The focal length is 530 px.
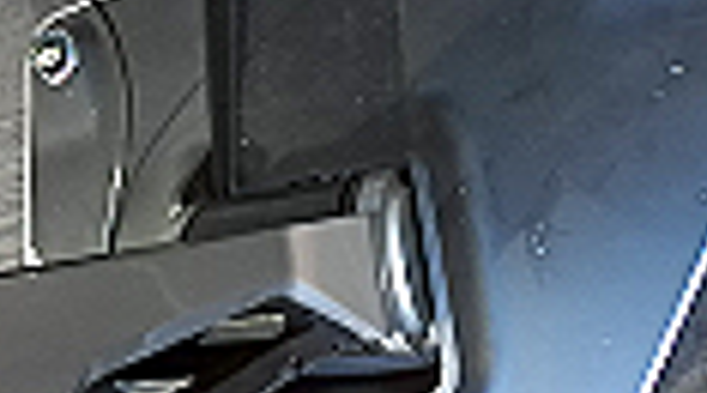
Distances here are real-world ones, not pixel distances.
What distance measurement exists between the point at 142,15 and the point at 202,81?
10.3 cm

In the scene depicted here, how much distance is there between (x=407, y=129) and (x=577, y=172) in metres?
0.132

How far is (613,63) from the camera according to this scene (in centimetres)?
36.4

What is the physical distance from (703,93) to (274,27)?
35.3 cm

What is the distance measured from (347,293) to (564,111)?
210 millimetres

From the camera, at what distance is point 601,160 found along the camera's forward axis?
0.362 m

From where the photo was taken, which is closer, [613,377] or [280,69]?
[613,377]

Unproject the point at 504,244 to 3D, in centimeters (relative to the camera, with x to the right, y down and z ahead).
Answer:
(11.0, 3.5, 38.1)

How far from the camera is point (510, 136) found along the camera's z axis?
38.8 centimetres

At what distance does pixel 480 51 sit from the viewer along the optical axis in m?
0.403

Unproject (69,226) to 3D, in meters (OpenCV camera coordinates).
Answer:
(-0.268, 0.028, 0.508)

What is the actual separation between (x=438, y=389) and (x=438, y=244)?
10.2 centimetres

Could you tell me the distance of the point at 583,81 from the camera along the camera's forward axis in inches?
14.61

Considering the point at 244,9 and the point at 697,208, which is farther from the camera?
the point at 244,9

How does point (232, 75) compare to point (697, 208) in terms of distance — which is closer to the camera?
point (697, 208)

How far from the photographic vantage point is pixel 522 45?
0.390m

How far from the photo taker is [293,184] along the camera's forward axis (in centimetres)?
39.6

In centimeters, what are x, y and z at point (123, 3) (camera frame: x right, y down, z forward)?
(-22.4, -18.9, 51.6)

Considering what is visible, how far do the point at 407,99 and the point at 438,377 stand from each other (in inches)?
8.52

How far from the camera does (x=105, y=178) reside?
49.8cm

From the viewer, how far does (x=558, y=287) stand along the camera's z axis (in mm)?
365
